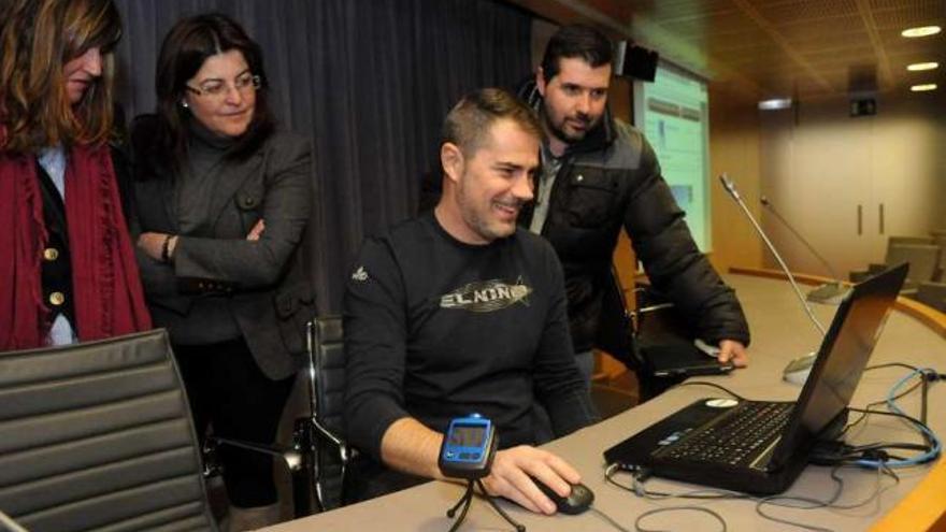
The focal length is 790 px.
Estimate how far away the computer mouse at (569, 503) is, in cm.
111.9
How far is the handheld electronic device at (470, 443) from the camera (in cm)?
105.9
